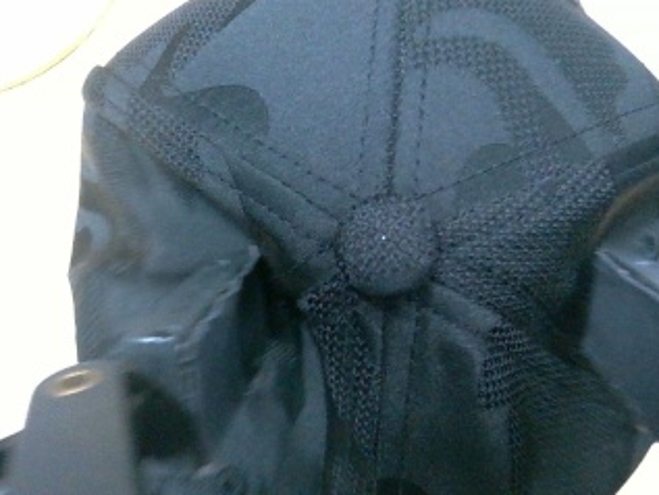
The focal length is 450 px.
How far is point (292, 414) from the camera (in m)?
0.084
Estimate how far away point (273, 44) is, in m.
0.085
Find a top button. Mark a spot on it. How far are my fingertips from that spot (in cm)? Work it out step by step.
Where the fingertips would meet: pixel (423, 271), depth ≈ 11.2 cm
Top button: pixel (385, 246), depth ≈ 7.6 cm
Forward = object depth − fingertip depth = 7.6 − 11.2 = -3.6 cm
Right of the fingertips ≈ -0.9 cm
Down from the fingertips ≈ -0.6 cm
Straight-line distance = √(forward² + right² + down²) = √((-3.6)² + (-0.9)² + (-0.6)²) = 3.8 cm
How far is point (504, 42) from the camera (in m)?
0.084
